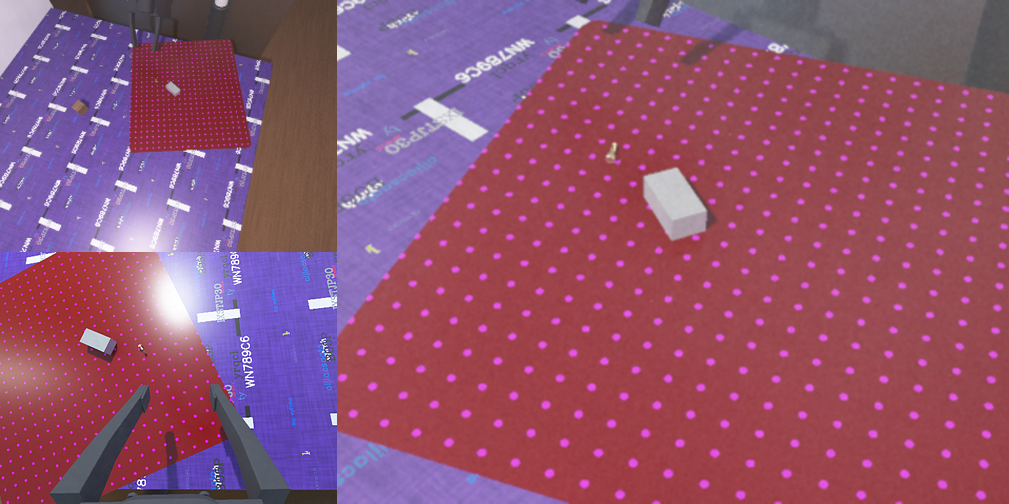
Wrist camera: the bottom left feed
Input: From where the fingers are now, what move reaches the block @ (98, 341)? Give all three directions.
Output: 14.2 cm left / 3.5 cm up / 10.4 cm forward
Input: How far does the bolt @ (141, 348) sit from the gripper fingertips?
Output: 12.5 cm
